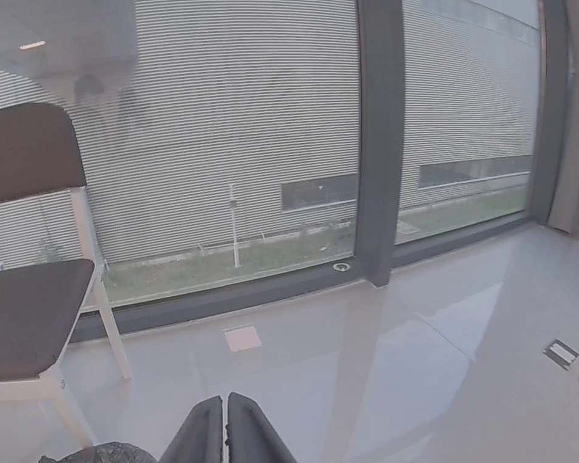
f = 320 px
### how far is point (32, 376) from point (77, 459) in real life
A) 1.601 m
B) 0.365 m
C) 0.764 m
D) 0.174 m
D) 0.174 m

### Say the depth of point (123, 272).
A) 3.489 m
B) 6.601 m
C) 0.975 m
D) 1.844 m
C) 0.975 m

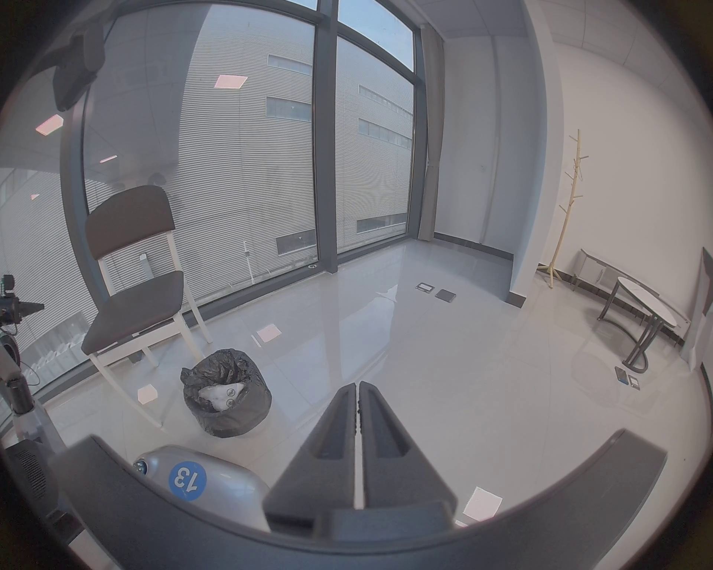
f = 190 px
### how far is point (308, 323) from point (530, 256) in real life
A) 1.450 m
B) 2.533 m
A) 1.450 m

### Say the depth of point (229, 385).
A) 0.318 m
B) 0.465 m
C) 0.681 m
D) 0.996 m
B) 0.465 m

